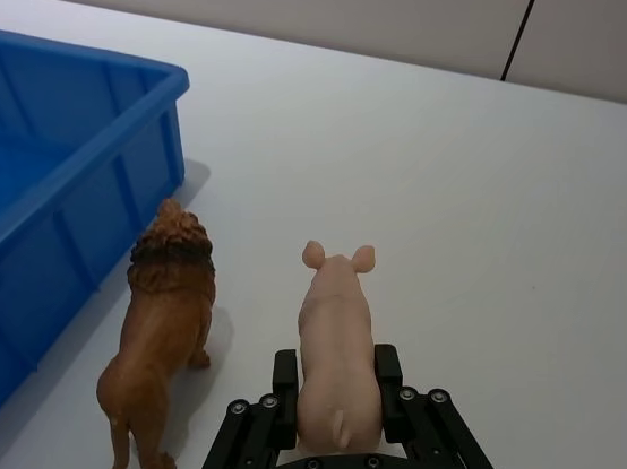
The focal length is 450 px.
I'd like the distance from the camera to point (87, 368).
A: 199 mm
B: 142 mm
A: 199 mm
depth from camera for the blue box at (132, 80)
A: 167 mm
B: 270 mm
C: 436 mm
D: 706 mm
B: 270 mm
In three-dimensional space, how far apart are the brown shaggy doll at (165, 328) and the pink pig doll at (335, 328)?
A: 100 mm
B: 62 mm
B: 62 mm
How far from the camera would you say the pink pig doll at (335, 328) is?
A: 162 mm
B: 109 mm
A: 162 mm
How far back from the lens is the brown shaggy doll at (165, 328)?
A: 257 mm
B: 410 mm
C: 161 mm
D: 101 mm
C: 161 mm
